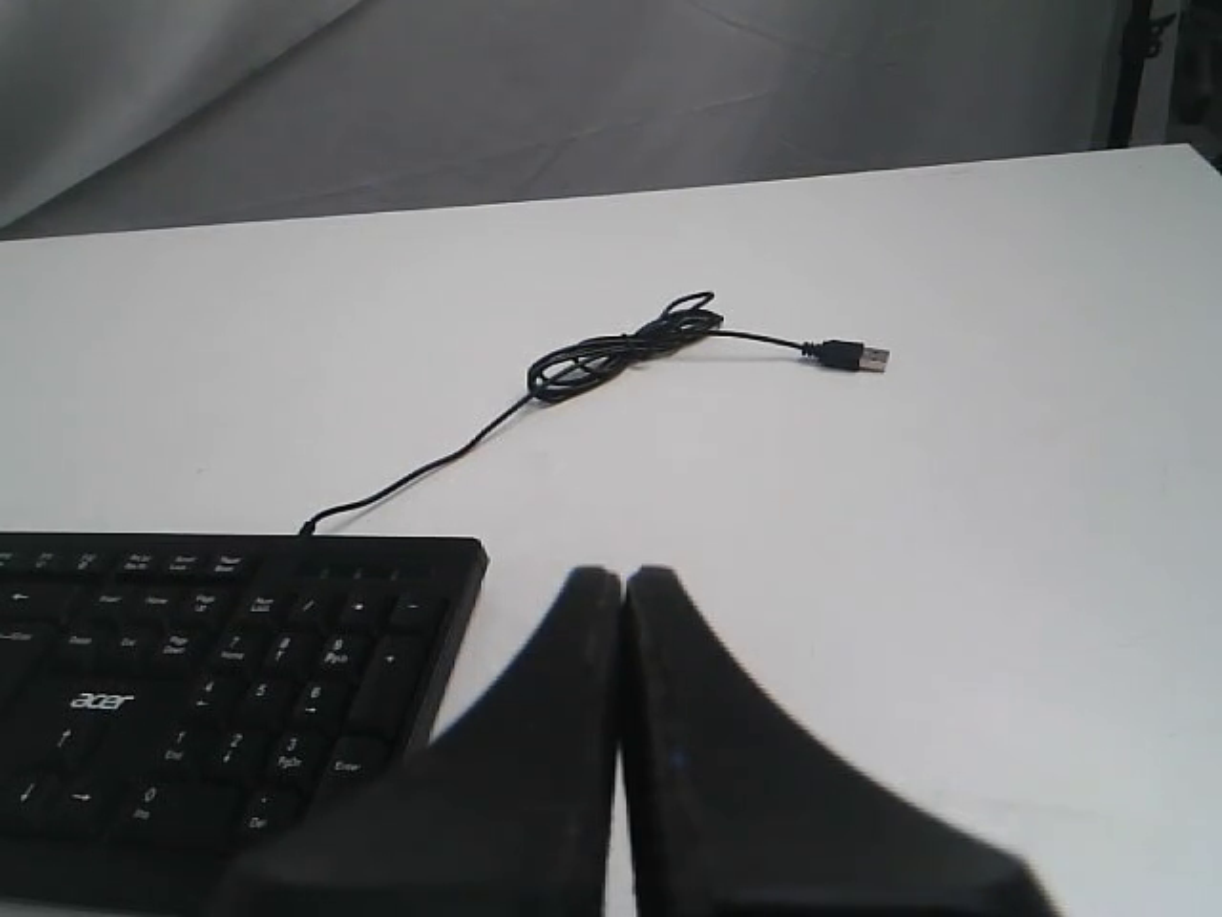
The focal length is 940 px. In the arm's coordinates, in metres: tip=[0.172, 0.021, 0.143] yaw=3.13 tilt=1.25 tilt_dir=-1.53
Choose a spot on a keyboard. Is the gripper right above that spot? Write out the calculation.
Keyboard: pixel (205, 688)
Spot straight below the gripper: below the picture
Offset right in the picture ≈ -0.158 m
Offset up in the picture ≈ 0.122 m
Picture right, in the arm's axes = (cos(yaw), sin(yaw)) = (cos(3.13), sin(3.13)) = (-1.000, 0.012)
Picture up, in the arm's axes = (-sin(yaw), cos(yaw)) = (-0.012, -1.000)
Move = offset right · picture right + offset up · picture up = -0.158 · (-1.000, 0.012) + 0.122 · (-0.012, -1.000) = (0.157, -0.124) m
Goal = tip + move = (0.172, 0.021) + (0.157, -0.124) = (0.329, -0.103) m
Length of the move = √(0.157² + (-0.124)²) = 0.200 m
Lined up (within 0.02 m)? 0.200 ≥ 0.02, so no
